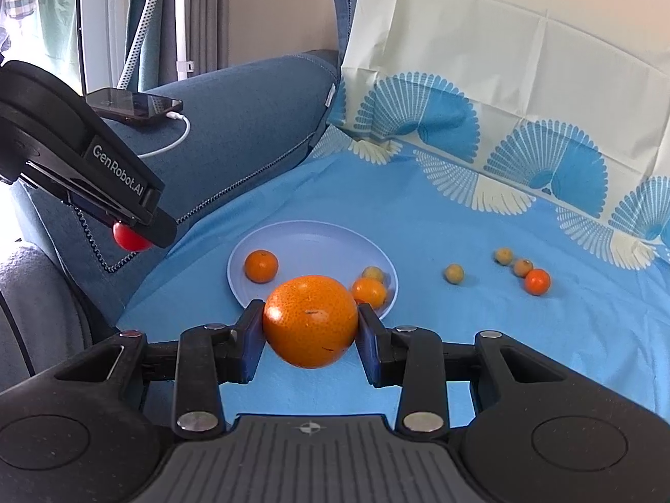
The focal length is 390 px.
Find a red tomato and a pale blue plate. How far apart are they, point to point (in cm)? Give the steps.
Red tomato: at (538, 280), depth: about 44.7 cm
Pale blue plate: at (305, 248), depth: about 48.5 cm
Gap across the image: about 31.5 cm
Depth gap = 48.5 - 44.7 = 3.8 cm
Total distance = sqrt(gap across the image^2 + depth gap^2) = sqrt(31.5^2 + 3.8^2) = 31.7 cm
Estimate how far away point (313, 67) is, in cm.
75.2
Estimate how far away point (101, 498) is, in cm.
3.6
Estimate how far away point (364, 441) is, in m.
0.053
